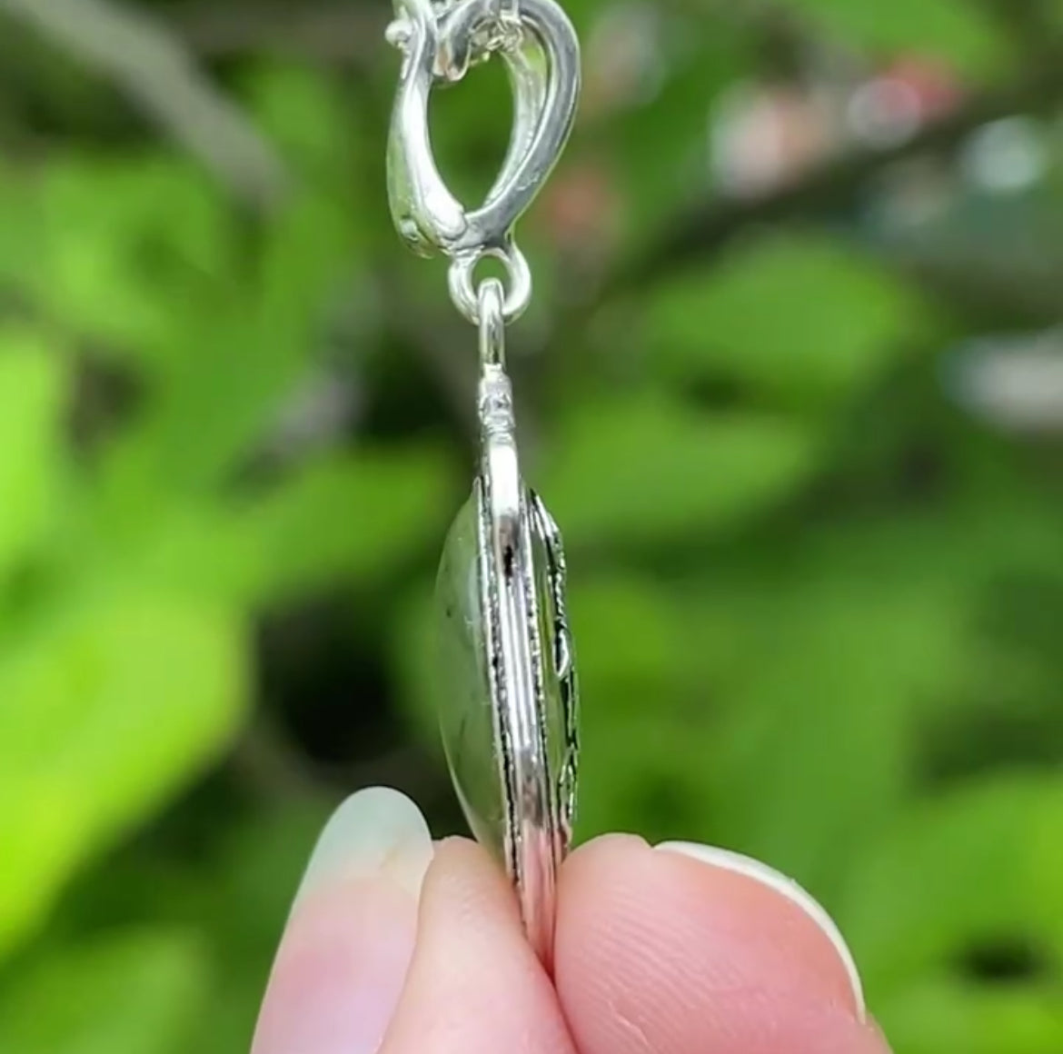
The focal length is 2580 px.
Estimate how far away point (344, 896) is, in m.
0.124
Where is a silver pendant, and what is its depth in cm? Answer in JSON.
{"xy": [508, 668], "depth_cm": 11.5}
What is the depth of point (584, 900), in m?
0.117
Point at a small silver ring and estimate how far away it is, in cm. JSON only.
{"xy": [492, 323], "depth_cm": 12.0}
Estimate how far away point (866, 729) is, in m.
0.180
